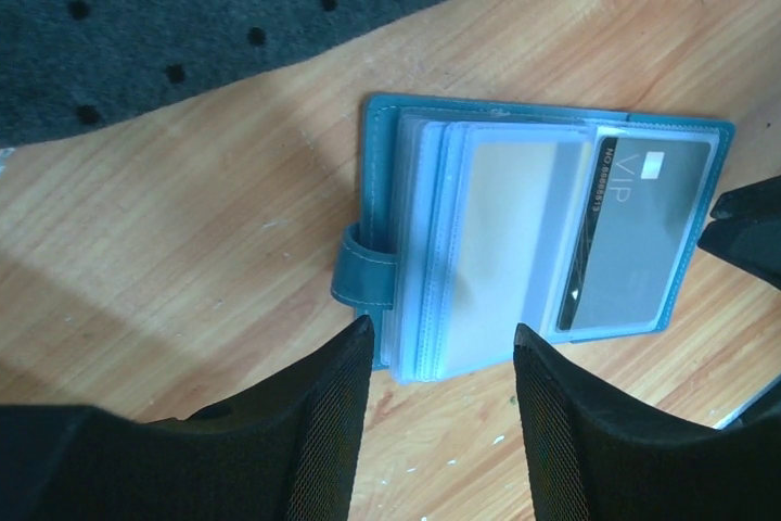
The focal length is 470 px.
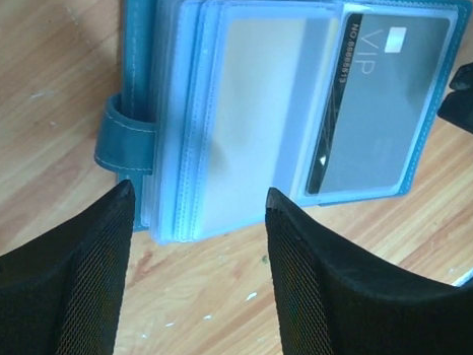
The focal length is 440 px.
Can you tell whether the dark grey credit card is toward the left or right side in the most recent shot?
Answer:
right
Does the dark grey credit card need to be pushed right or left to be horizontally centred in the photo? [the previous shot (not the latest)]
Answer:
left
